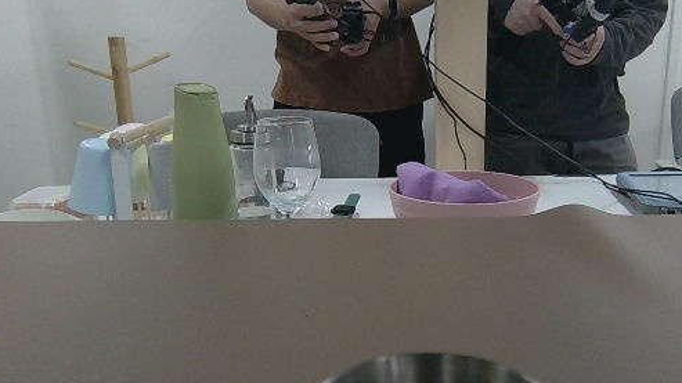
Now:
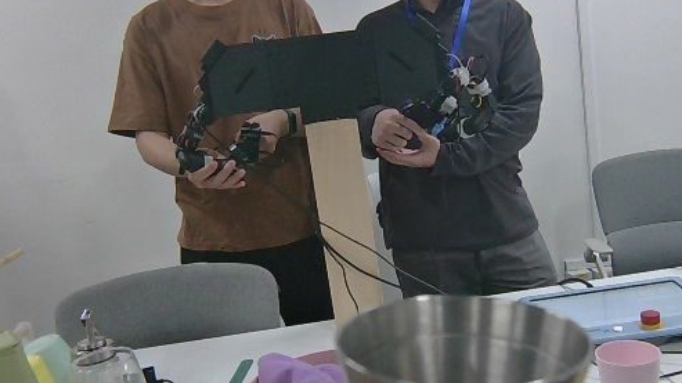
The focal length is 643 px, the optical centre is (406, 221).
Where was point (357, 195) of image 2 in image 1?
[478, 51]
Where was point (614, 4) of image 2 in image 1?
out of view
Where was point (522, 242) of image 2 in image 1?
[613, 140]
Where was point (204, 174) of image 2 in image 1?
[319, 24]
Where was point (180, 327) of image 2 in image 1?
hidden
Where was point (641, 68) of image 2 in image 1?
out of view
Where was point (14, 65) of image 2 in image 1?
out of view
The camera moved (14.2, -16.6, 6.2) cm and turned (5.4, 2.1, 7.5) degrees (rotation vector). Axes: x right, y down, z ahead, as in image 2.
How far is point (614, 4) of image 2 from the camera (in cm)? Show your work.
Match in image 1: out of view, so can't triangulate
Estimated depth ≈ 246.5 cm
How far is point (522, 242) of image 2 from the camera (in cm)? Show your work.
Match in image 1: (613, 140)
Lens distortion: small
Corrected for the turn = (613, 140) rotated by (-5.4, -2.1, -7.5) degrees = (577, 177)
Disparity in y = 177 - 242 = -65 px
Pixels from centre = 177 - 221 = -44 px
Depth = (focal length * move down - pixels from centre * move ahead) / disparity = (643 * (-16.6) - (-44) * 6.2) / (-65) = (-10673.8 - (-272.8)) / (-65) = -10401 / (-65) = 160.0 cm
